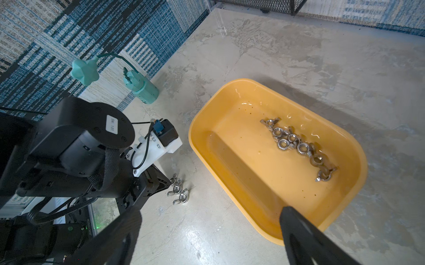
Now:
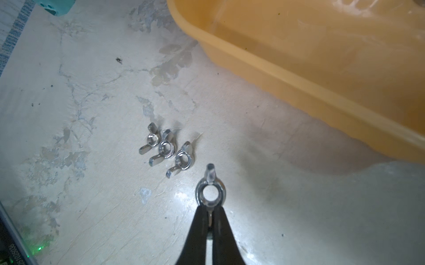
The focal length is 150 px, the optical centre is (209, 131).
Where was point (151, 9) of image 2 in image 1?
[189, 114]
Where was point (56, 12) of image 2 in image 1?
[146, 103]
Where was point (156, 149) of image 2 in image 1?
[172, 188]
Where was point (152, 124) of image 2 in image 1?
[175, 174]
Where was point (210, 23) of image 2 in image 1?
[211, 133]
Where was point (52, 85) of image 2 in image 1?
hidden
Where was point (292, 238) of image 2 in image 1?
[222, 255]
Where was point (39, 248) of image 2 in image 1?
[100, 225]
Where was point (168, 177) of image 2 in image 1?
[173, 204]
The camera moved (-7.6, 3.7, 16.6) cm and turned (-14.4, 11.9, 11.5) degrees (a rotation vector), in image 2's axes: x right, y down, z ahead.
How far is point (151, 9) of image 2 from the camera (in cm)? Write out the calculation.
Match in image 1: (189, 114)
Lens distortion: small, but non-square pixels can throw off triangulation
Depth ≈ 20.7 cm
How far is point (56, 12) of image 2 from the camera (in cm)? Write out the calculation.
Match in image 1: (146, 103)
Lens distortion: small, but non-square pixels can throw off triangulation
Depth ≈ 24.8 cm
